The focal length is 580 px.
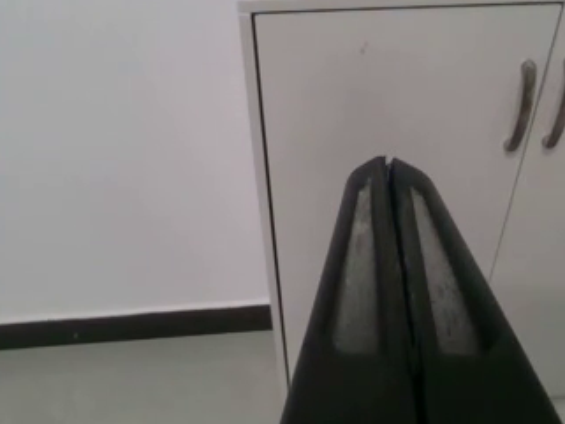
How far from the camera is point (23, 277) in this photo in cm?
94.8

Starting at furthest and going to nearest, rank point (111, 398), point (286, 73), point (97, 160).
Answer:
point (111, 398), point (97, 160), point (286, 73)

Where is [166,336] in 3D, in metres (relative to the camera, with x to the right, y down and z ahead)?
(-0.200, 0.219, 1.046)

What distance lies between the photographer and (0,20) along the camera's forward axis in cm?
67.1

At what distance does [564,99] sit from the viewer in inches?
17.82

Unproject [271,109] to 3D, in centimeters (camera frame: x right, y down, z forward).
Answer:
(-0.7, -7.8, 44.5)

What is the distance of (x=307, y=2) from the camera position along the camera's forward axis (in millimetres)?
390

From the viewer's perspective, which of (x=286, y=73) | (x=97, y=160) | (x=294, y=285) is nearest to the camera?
(x=286, y=73)

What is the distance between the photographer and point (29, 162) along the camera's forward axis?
0.80m

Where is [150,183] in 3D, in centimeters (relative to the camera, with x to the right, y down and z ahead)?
(-18.2, -3.9, 83.3)

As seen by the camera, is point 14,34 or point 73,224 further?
point 73,224

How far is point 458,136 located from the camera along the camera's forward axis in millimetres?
476

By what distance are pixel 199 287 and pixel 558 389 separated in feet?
1.89

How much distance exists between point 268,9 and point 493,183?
0.26 meters

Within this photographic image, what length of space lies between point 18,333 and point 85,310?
0.404ft

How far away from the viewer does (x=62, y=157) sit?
79.8 cm

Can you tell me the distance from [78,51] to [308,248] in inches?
14.65

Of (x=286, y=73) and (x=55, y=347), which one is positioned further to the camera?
(x=55, y=347)

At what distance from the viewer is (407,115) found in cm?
45.8

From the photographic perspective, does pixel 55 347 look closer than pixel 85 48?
No

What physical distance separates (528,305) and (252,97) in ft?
1.38

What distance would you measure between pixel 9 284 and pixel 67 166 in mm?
271

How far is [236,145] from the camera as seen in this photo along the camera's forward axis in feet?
2.59
